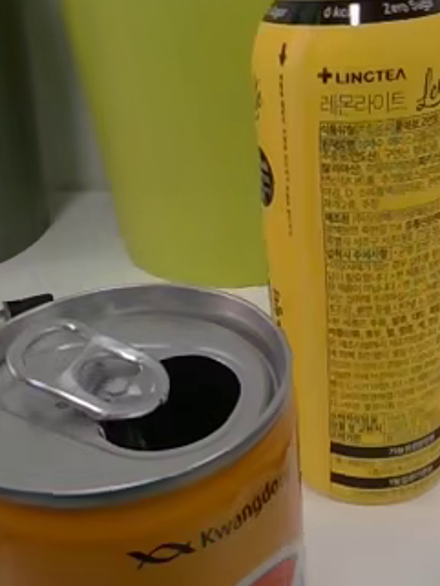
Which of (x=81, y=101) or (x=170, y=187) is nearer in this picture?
(x=170, y=187)

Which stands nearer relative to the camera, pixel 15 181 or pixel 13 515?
pixel 13 515

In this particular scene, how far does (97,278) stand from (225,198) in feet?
0.342

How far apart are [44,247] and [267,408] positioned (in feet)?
1.370

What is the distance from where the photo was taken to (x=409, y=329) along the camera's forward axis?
224 mm

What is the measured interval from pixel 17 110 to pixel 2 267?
10.4 cm

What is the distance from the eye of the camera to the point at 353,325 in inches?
8.74

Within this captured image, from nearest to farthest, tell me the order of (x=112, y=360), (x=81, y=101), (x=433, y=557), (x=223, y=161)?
1. (x=112, y=360)
2. (x=433, y=557)
3. (x=223, y=161)
4. (x=81, y=101)

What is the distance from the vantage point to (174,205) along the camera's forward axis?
0.395m

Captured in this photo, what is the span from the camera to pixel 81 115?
1.792 ft

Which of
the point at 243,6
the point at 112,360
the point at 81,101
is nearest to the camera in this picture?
the point at 112,360

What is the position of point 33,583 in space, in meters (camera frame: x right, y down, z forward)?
(-0.023, 0.036, 0.091)

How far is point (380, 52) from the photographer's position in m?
0.183

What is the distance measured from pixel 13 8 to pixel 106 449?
41.4cm

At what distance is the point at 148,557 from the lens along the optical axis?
8.7 centimetres

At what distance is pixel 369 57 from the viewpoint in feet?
0.603

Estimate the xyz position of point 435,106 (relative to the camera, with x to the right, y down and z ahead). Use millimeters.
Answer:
(58, -51, 192)

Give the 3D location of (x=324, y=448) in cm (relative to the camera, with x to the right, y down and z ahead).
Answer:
(3.5, 5.3, 25.0)

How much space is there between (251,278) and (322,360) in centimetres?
18.3

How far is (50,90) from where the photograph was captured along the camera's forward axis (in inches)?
21.19

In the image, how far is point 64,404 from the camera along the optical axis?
4.08 inches

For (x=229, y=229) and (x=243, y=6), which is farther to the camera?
(x=229, y=229)

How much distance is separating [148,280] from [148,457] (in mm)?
345
